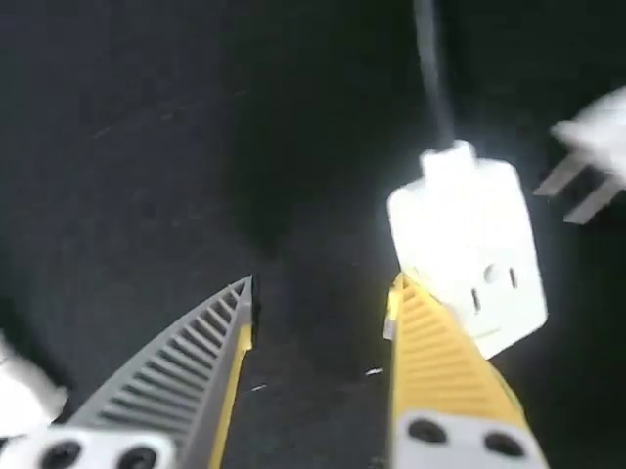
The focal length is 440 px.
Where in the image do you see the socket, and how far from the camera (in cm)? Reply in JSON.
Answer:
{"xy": [469, 244], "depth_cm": 11.0}

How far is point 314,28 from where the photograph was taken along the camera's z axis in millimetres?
113

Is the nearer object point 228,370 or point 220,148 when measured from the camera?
point 228,370

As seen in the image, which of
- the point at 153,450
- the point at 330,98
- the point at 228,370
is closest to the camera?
the point at 153,450

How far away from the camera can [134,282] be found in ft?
0.450

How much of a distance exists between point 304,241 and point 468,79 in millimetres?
63

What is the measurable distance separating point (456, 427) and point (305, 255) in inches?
2.74

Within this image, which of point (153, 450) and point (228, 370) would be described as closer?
point (153, 450)

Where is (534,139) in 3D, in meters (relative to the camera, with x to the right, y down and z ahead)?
(0.063, -0.024, 0.122)

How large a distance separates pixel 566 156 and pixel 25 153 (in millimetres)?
149

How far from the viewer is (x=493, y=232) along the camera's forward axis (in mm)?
111

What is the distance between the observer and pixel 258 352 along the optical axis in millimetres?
146

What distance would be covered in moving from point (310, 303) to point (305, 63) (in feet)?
0.232

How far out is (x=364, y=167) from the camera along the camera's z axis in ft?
0.410

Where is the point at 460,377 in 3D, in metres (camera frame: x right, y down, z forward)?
(0.031, 0.029, 0.088)

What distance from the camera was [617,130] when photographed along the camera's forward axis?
11.4 cm

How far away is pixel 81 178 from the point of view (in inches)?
4.97

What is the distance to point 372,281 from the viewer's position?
0.450 ft
